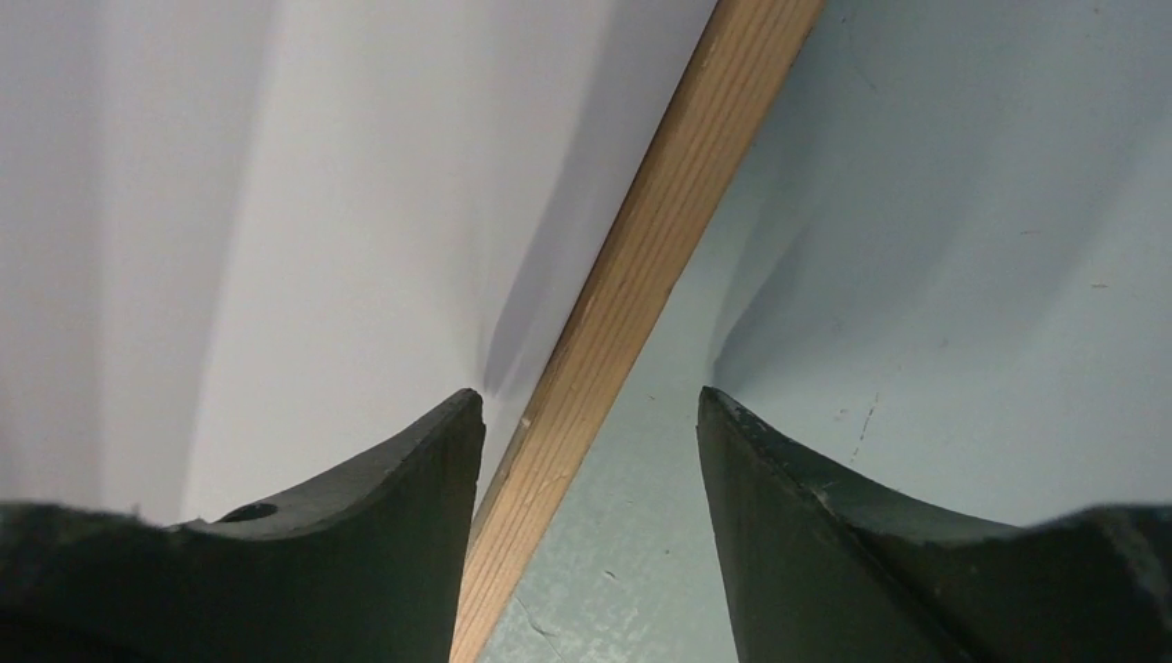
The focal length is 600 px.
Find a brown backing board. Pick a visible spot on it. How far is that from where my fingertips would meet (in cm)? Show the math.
Where the fingertips would meet: at (588, 402), depth ≈ 14.9 cm
Brown backing board: at (621, 314), depth ≈ 13.2 cm
Forward = object depth − fingertip depth = 13.2 − 14.9 = -1.7 cm
Right of the fingertips ≈ 0.7 cm
Down from the fingertips ≈ -2.2 cm
Distance = √(forward² + right² + down²) = √((-1.7)² + 0.7² + (-2.2)²) = 2.9 cm
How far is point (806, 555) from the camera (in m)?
0.077
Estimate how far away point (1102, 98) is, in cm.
11.7
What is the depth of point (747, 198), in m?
0.135
